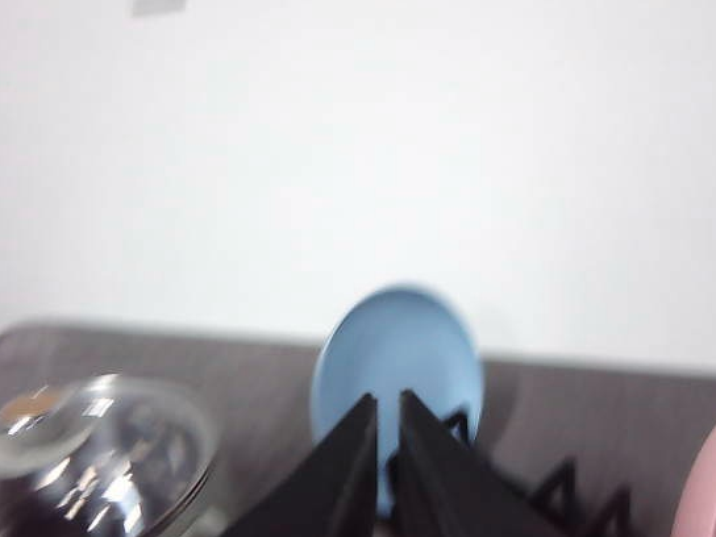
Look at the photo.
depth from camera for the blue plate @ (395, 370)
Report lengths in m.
approximately 0.568 m
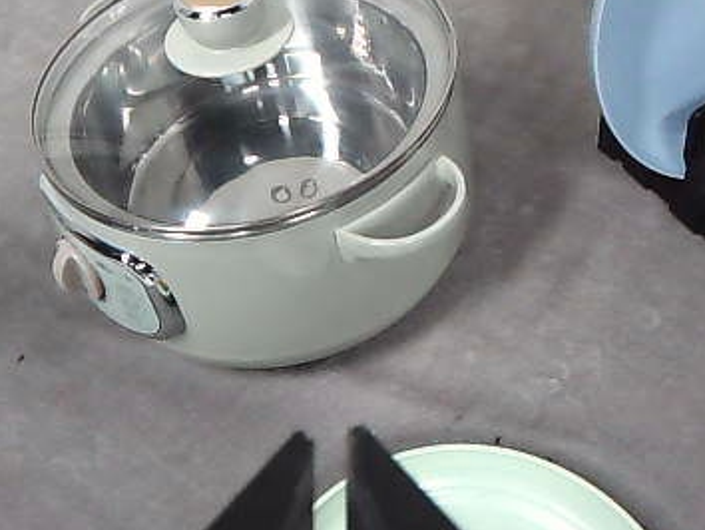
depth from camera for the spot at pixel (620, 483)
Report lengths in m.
approximately 0.467 m
